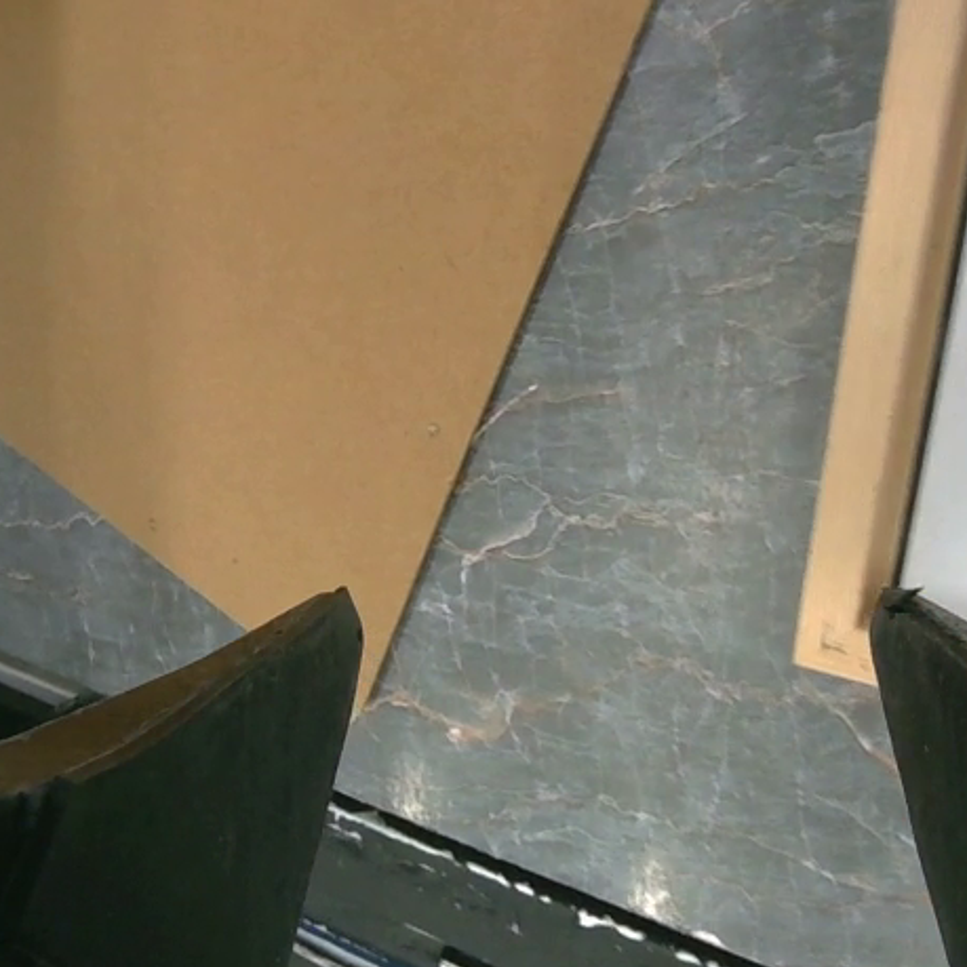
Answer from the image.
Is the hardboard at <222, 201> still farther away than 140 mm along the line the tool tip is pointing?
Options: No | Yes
Yes
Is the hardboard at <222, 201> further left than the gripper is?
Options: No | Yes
Yes
